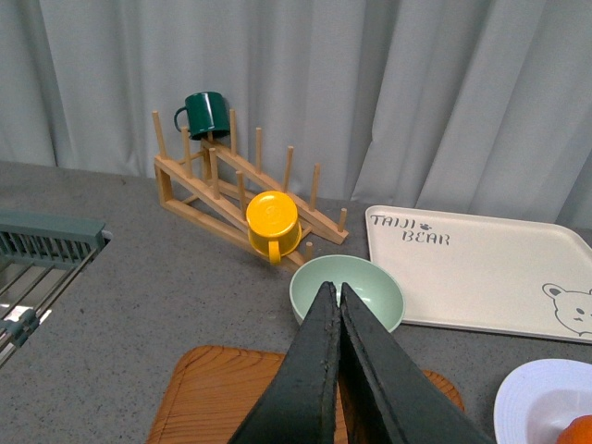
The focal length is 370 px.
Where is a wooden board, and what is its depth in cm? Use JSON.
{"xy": [216, 384], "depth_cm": 37.8}
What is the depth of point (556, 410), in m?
0.377
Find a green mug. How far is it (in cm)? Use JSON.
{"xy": [204, 106], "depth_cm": 63.2}
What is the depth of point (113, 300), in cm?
47.8
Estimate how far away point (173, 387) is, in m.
0.373
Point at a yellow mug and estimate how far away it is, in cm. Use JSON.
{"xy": [272, 213], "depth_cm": 47.6}
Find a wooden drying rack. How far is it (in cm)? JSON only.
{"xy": [208, 189], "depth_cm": 57.9}
